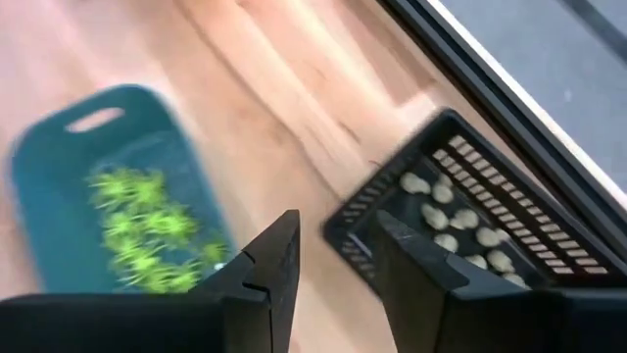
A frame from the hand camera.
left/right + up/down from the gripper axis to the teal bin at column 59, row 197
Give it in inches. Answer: left by 7.3, down by 1.4
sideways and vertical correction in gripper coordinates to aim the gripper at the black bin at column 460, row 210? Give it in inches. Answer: right by 3.8, down by 1.9
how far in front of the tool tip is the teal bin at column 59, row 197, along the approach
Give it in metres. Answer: 0.102
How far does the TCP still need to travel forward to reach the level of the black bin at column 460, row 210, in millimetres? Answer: 109
